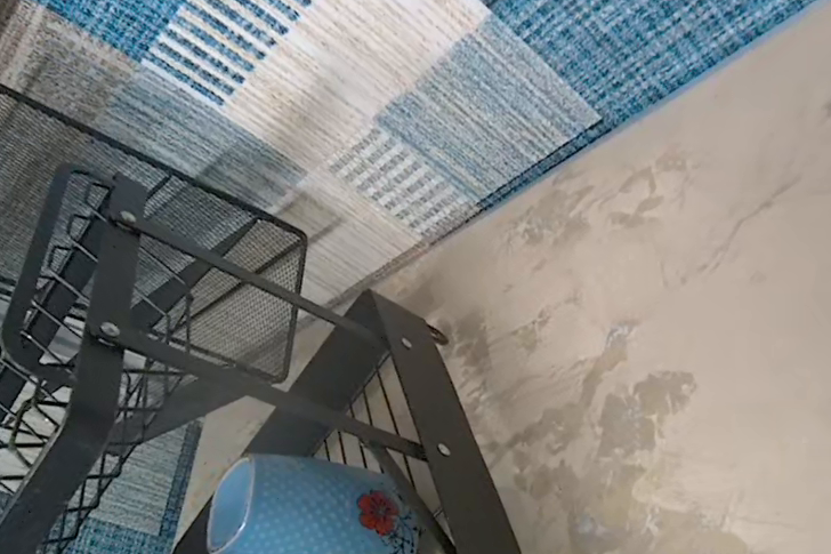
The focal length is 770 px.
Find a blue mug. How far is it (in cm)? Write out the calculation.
Position in the image: (315, 508)
Edge pixels: (207, 537), (399, 493)
Apparent size = √((399 - 207)² + (537 - 493)²) = 197 px
Physical size ≈ 11.3 cm
Distance = focal length · physical size / apparent size = 770 · 11.3 / 197 = 44.2 cm
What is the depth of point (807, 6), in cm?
46.2
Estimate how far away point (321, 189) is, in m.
0.646
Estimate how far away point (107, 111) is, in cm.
59.5
